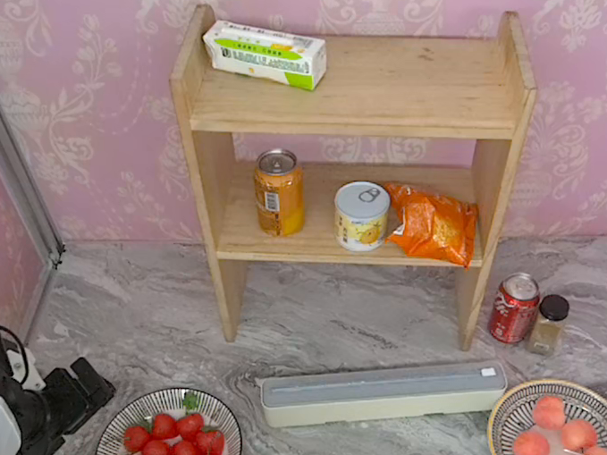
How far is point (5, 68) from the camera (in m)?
0.99
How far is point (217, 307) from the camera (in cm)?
102.5
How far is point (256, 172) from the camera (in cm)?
87.3
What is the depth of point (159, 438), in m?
0.96
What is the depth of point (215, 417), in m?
0.98
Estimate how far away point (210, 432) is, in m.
0.95
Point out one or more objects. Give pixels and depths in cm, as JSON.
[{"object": "spice jar with black lid", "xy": [546, 340], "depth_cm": 104.4}, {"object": "orange snack bag", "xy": [431, 225], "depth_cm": 89.1}, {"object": "red cola can", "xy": [513, 312], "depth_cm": 102.1}, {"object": "white green carton box", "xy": [297, 60], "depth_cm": 77.3}, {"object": "orange drink can", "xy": [278, 181], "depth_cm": 86.2}, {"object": "white yellow tin can", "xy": [361, 208], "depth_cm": 90.2}]
